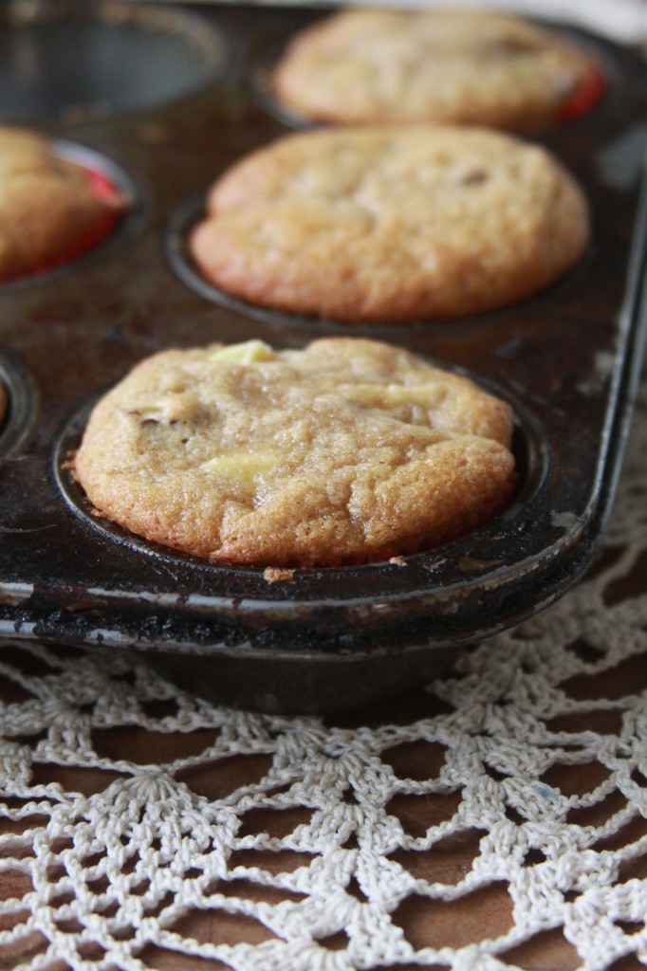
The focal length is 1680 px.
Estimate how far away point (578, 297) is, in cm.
29.6
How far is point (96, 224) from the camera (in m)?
0.312
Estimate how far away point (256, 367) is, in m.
0.261
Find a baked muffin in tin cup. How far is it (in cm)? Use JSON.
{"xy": [296, 453], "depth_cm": 24.4}
